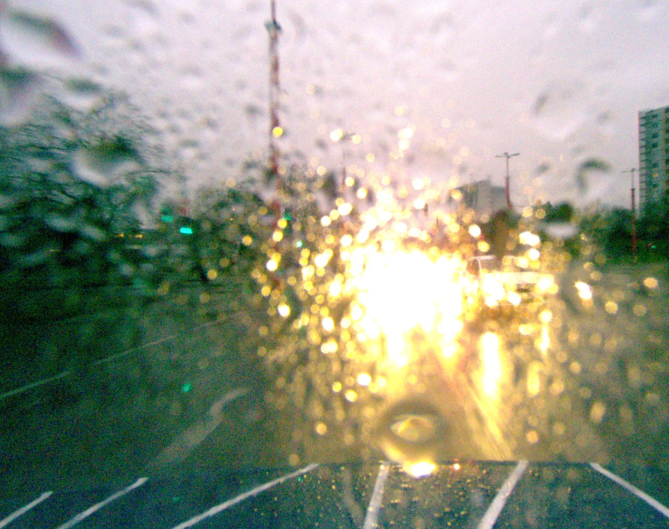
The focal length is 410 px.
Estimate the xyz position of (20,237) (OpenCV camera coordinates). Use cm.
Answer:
(-2920, -266, 4294)

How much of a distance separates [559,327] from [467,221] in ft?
106

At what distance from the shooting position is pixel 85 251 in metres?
39.9

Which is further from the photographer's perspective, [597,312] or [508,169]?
[508,169]

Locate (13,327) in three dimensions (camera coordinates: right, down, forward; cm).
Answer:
(-785, 156, 1135)

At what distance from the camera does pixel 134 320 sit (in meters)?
12.2

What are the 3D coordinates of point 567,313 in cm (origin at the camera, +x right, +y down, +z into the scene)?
(623, 130, 1004)

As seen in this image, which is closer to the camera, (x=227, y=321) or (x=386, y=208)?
(x=227, y=321)

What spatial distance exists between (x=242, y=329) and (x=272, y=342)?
5.76ft

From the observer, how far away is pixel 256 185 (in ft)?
173

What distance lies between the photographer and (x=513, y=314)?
1053 centimetres

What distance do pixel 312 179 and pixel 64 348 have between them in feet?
128

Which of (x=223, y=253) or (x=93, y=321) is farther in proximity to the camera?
(x=223, y=253)

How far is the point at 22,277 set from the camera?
3463cm

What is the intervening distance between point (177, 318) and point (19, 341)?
3519 mm

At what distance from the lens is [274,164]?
597 inches

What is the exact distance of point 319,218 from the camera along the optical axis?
47876 mm

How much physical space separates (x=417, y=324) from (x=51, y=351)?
7.31m

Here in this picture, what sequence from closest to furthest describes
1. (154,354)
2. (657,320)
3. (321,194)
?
(154,354) → (657,320) → (321,194)

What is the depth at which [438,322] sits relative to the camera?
387 inches

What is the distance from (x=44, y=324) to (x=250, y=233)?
34409 millimetres

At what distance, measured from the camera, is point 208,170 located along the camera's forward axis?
42.9ft

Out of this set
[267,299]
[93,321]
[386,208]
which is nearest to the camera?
[93,321]
